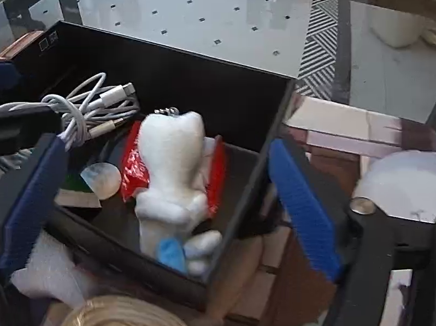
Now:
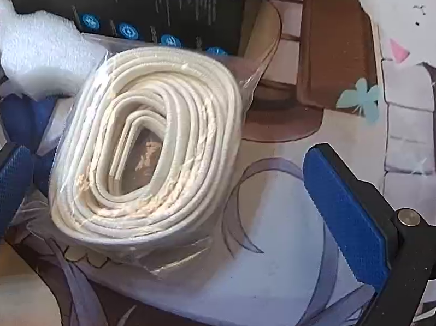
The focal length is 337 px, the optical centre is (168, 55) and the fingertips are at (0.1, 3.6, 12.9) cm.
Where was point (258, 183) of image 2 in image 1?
out of view
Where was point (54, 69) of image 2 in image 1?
[48, 292]
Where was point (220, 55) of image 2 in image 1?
[185, 308]
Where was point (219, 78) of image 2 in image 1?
out of view
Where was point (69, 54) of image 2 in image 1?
[61, 281]
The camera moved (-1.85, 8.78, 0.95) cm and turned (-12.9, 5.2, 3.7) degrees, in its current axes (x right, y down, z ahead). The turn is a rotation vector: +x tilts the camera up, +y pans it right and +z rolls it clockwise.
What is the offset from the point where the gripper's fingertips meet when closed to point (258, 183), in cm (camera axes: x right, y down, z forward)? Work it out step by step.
In image 1: out of view, so can't triangulate
Depth by eye ≈ 12.3 cm
Right of the camera ≈ 3.5 cm
Down from the camera ≈ 5.1 cm
From the fingertips = (right, down, depth) - fingertips = (3.5, 5.1, 12.3) - (0.1, 3.6, 12.9) = (3.4, 1.5, -0.6) cm
Would the fingertips close on that exact spot? maybe
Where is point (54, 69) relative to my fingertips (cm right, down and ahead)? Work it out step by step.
In image 1: (48, 292)
Lens distortion: too large to triangulate
Depth by eye ≈ 13.9 cm
Right of the camera ≈ -4.9 cm
Down from the camera ≈ 0.6 cm
From the fingertips = (right, down, depth) - fingertips = (-4.9, 0.6, 13.9) - (0.1, 3.6, 12.9) = (-5.0, -3.0, 1.0) cm
Would the fingertips close on that exact spot? no
